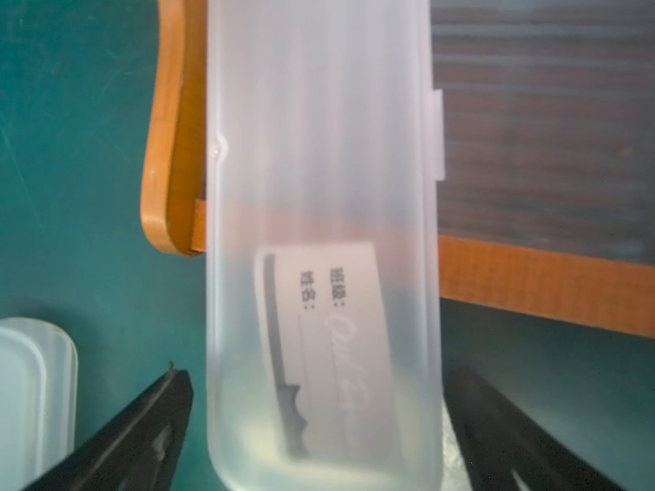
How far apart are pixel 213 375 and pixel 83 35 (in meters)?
0.186

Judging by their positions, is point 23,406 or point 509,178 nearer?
point 509,178

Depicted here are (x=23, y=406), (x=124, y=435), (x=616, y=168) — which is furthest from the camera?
(x=23, y=406)

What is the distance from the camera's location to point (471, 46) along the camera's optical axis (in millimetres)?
105

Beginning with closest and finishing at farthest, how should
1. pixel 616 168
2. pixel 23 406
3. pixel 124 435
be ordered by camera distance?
pixel 124 435
pixel 616 168
pixel 23 406

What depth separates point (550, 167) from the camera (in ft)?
0.333

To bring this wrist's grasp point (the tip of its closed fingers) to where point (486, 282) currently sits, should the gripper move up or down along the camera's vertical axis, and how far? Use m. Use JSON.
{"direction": "up", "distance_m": 0.039}

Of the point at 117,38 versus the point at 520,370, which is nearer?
the point at 520,370

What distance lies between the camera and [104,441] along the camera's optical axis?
0.210 feet

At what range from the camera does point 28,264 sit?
0.482ft

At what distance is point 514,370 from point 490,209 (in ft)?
0.197

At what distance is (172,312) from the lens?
0.439 feet

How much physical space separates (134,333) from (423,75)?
0.547ft

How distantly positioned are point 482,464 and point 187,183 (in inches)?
4.90

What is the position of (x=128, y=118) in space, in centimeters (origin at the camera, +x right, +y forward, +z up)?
(-10.5, 13.8, 6.3)

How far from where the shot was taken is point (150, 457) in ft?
0.267

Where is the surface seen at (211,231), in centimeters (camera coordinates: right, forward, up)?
(-3.9, 9.0, 0.4)

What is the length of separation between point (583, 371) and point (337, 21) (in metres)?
0.148

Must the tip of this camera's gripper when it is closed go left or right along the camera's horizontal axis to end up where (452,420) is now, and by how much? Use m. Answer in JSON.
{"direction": "right", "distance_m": 0.044}

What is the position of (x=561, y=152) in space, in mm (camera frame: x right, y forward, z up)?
(82, 101, 30)

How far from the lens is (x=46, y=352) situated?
137mm

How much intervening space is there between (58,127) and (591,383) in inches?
10.83

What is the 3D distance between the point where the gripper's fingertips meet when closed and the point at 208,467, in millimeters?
84

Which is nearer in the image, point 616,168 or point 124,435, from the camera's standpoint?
point 124,435

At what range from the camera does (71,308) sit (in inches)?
5.61

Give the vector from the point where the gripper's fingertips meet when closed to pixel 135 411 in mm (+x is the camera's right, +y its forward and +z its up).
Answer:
(-52, -22, 6)

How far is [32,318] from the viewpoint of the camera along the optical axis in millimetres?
146
